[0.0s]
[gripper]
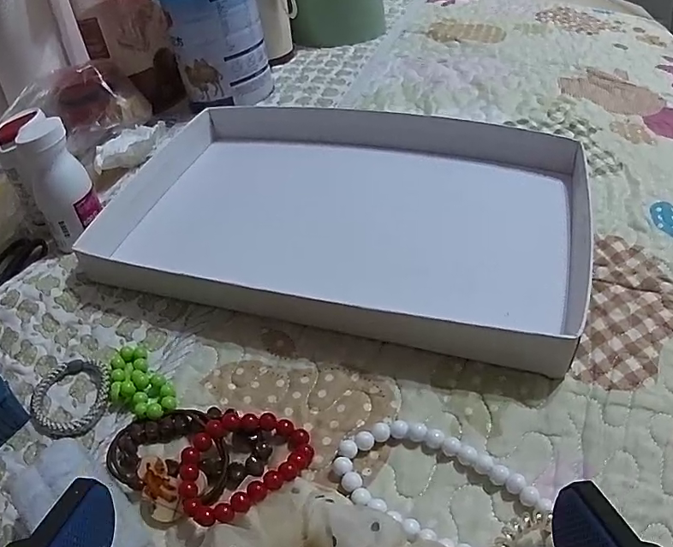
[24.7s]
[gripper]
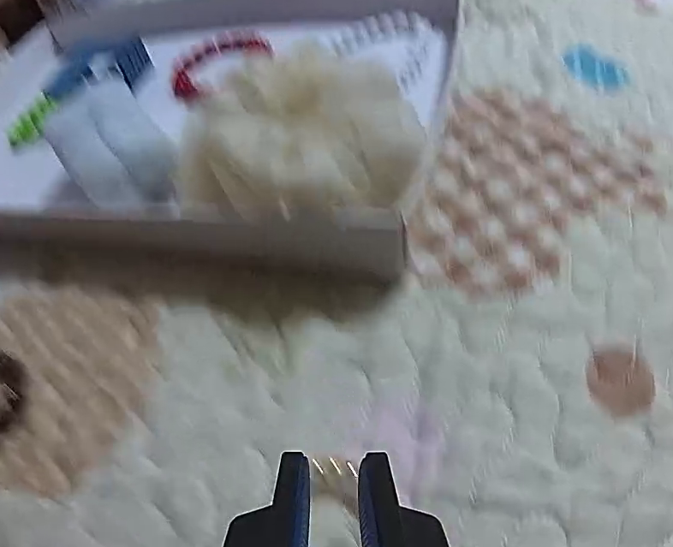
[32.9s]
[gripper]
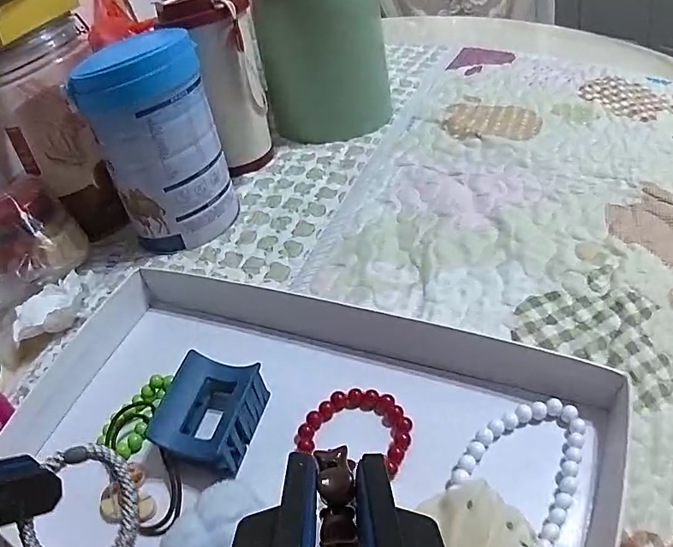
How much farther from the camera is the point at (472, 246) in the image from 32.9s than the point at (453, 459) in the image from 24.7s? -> 0.237m
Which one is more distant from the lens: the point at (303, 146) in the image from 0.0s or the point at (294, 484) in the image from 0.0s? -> The point at (303, 146) in the image from 0.0s
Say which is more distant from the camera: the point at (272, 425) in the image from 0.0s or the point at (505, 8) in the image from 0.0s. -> The point at (505, 8) in the image from 0.0s
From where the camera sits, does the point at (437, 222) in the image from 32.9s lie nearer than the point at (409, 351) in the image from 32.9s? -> No
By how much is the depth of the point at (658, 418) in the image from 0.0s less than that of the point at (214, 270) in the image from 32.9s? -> 0.172m
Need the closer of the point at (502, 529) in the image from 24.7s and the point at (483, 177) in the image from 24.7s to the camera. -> The point at (502, 529) in the image from 24.7s
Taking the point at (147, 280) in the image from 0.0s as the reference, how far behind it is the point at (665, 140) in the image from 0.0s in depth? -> 0.102m
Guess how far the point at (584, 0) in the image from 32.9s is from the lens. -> 2.650m
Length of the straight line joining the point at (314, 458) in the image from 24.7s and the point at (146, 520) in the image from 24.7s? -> 0.061m
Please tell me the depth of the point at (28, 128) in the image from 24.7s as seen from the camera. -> 0.305m
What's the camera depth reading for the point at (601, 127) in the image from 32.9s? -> 0.514m
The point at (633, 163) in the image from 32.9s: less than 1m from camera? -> Yes
